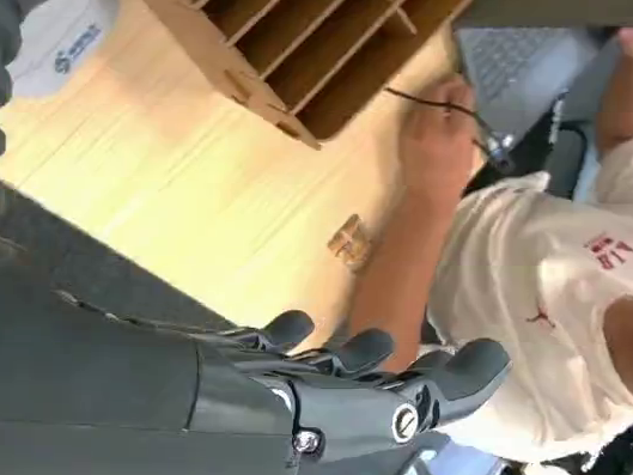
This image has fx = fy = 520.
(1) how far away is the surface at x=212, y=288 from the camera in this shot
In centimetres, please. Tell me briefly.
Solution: Roughly 51.6 centimetres from the viewpoint.
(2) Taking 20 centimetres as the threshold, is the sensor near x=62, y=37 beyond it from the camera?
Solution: Yes
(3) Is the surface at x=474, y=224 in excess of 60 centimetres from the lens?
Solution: Yes
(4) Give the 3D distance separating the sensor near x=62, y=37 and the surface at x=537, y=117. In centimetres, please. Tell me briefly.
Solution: It comes to 63.5 centimetres.
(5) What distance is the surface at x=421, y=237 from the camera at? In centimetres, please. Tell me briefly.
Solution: It's roughly 60.4 centimetres from the lens.
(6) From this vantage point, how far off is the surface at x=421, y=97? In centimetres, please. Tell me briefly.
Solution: Maybe 56.9 centimetres.
